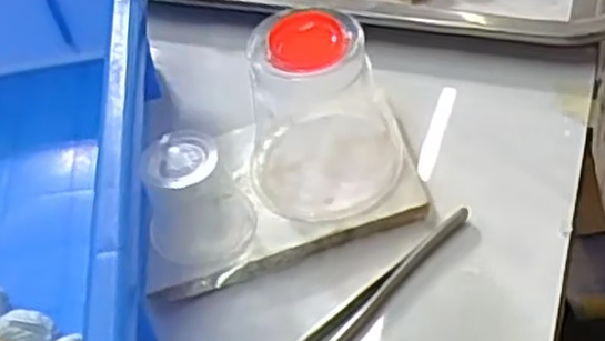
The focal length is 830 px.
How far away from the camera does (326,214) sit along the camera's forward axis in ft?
1.019

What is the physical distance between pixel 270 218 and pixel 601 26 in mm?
162

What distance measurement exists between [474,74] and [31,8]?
19.9 centimetres

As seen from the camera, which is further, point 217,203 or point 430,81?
point 430,81

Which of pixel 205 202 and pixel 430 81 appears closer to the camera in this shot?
pixel 205 202

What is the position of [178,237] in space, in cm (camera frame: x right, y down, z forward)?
(-4.5, 2.5, 30.8)

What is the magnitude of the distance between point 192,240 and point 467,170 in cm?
11.1

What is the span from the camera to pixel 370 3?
15.01 inches

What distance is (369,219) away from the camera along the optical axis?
12.09 inches

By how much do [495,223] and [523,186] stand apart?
22 mm

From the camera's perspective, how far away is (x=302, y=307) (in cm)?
29.6

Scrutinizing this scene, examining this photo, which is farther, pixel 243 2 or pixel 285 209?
pixel 243 2

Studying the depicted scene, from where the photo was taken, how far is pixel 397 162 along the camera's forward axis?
1.051 feet

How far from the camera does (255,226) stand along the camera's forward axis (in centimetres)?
31.2

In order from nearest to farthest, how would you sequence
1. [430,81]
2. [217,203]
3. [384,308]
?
[384,308] → [217,203] → [430,81]

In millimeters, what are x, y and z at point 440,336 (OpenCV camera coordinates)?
(47, 56, 279)

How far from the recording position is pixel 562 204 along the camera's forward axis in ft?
1.008

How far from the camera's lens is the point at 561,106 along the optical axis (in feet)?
1.131

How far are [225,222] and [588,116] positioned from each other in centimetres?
15.6

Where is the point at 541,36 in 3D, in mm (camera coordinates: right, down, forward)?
(102, -57, 353)

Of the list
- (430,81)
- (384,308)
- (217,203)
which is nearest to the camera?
(384,308)

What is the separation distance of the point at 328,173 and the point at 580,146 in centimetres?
10.2

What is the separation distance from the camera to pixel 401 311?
28.6 centimetres
